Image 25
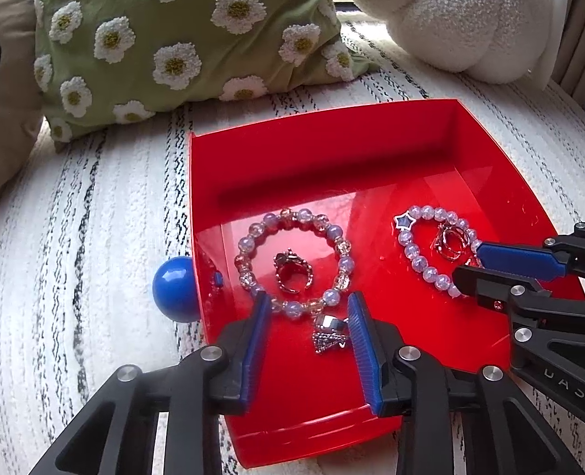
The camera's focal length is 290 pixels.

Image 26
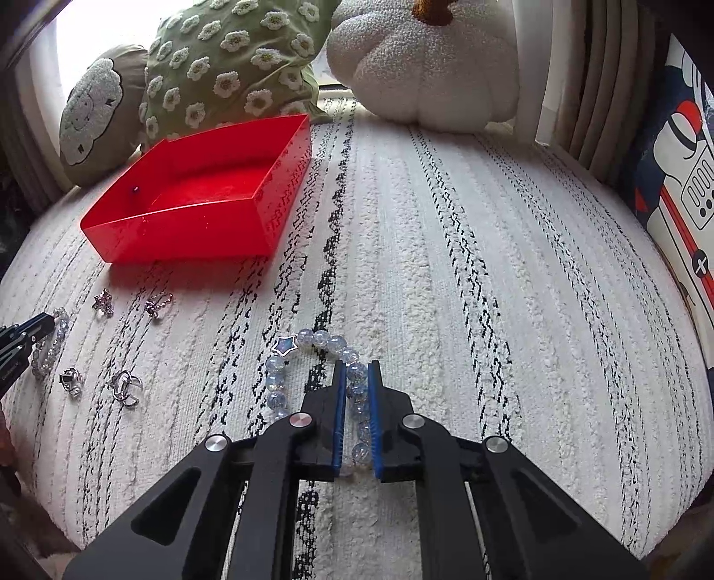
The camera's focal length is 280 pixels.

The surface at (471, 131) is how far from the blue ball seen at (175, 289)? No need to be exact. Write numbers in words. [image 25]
Twenty-two centimetres.

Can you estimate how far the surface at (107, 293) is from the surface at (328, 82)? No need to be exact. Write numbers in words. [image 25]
Twenty-eight centimetres.

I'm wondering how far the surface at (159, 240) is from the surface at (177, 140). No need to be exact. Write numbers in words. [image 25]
Eleven centimetres.

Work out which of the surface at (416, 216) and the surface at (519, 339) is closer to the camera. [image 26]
The surface at (519, 339).

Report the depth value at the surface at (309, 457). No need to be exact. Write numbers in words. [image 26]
Six centimetres.

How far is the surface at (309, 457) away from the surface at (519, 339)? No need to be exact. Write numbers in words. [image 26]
Fourteen centimetres.

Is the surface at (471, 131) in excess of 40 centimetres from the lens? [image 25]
No.

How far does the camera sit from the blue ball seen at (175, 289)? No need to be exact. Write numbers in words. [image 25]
Twelve centimetres.

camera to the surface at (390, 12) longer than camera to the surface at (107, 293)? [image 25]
Yes.

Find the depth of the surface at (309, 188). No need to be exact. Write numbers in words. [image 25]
Twenty centimetres.

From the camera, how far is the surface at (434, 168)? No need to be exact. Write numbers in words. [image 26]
Twenty-seven centimetres.

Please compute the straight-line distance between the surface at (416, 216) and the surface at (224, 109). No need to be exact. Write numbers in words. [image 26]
Thirty-five centimetres.

